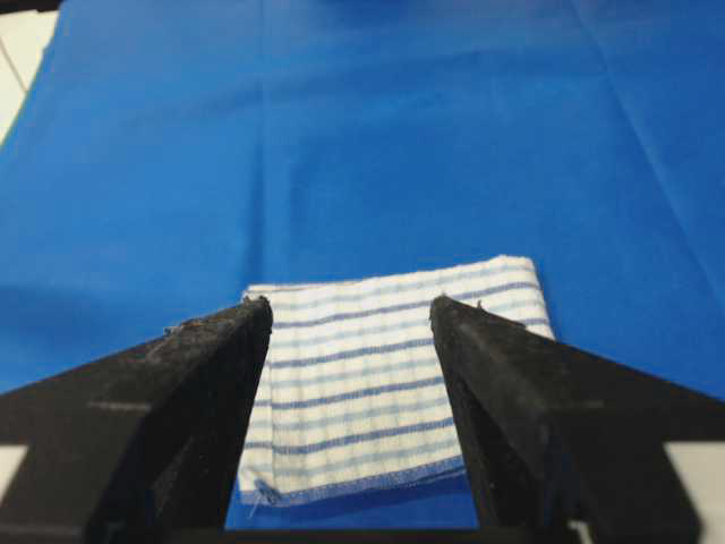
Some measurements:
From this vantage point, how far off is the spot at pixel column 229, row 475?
About 5.1 inches
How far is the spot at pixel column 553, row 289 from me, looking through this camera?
About 17.5 inches
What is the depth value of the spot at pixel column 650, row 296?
About 17.0 inches
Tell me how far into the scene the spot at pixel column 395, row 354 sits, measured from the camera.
About 16.6 inches
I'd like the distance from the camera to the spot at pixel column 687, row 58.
About 22.7 inches
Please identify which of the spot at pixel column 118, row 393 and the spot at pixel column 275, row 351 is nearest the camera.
The spot at pixel column 118, row 393
